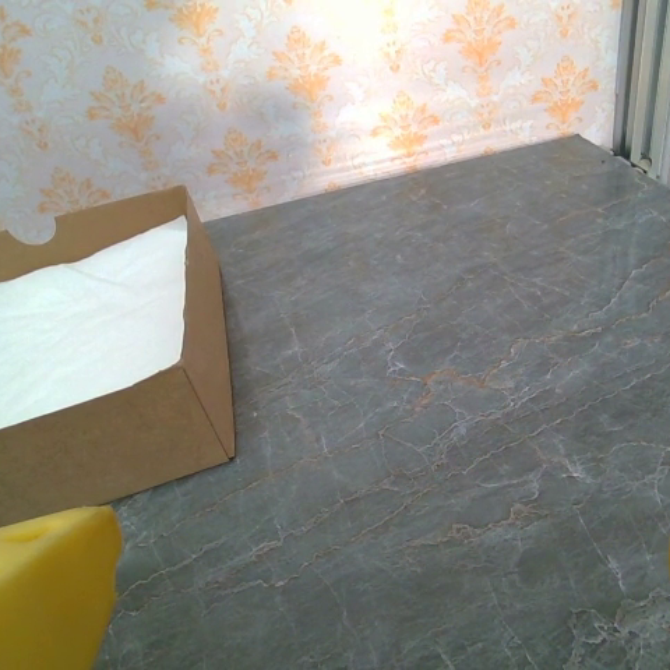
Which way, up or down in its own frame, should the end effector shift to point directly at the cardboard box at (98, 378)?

down

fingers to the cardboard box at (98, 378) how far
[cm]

21.7 centimeters

